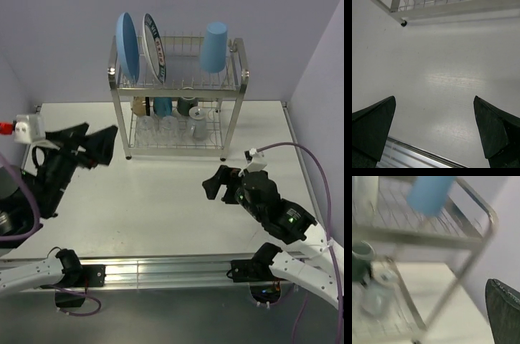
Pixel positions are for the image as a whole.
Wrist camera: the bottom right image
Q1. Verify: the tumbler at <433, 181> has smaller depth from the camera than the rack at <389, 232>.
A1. no

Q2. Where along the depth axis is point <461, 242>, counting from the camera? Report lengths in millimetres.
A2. ~532 mm

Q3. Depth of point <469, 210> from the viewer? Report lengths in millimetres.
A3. ~992 mm

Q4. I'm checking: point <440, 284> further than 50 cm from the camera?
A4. yes

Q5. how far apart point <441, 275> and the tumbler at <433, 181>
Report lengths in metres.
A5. ~0.560 m

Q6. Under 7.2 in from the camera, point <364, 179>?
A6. no

